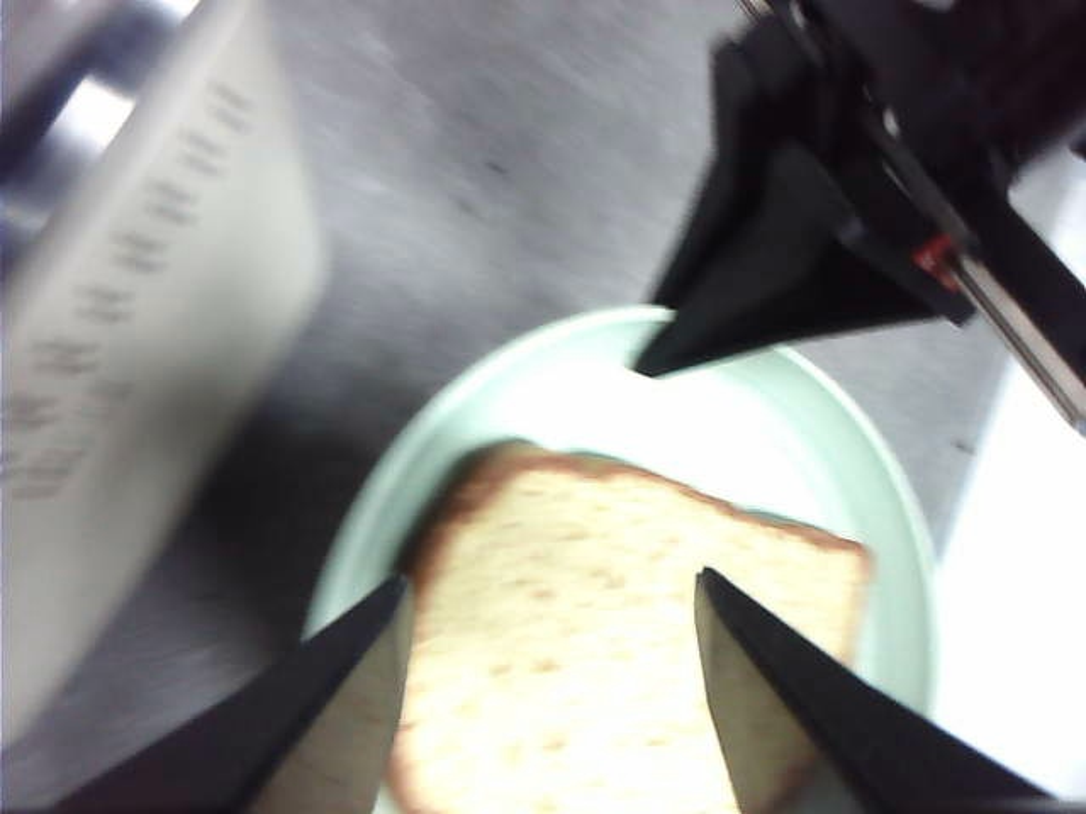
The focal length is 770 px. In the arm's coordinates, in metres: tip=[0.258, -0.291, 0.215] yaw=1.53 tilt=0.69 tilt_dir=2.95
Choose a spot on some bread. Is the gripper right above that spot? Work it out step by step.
Bread: at (577, 713)
Where the gripper would land: (528, 617)
Error right in the picture ≈ 0.012 m
Error up in the picture ≈ -0.022 m
Picture right, in the arm's axes = (cos(yaw), sin(yaw)) = (cos(1.53), sin(1.53)) = (0.041, 0.999)
Picture up, in the arm's axes = (-sin(yaw), cos(yaw)) = (-0.999, 0.041)
Move = error right × picture right + error up × picture up = 0.012 × (0.041, 0.999) + (-0.022) × (-0.999, 0.041) = (0.022, 0.011) m
New position = tip + move = (0.258, -0.291) + (0.022, 0.011) = (0.280, -0.280) m
Distance to move = √(0.022² + 0.011²) = 0.025 m
Lined up (within 0.02 m)? 0.025 ≥ 0.02, so no
